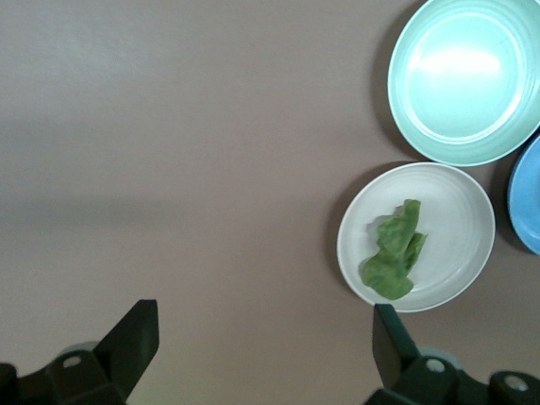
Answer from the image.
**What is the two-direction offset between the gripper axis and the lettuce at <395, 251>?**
13.4 centimetres to the right, 4.2 centimetres down

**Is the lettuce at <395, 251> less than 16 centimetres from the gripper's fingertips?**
no

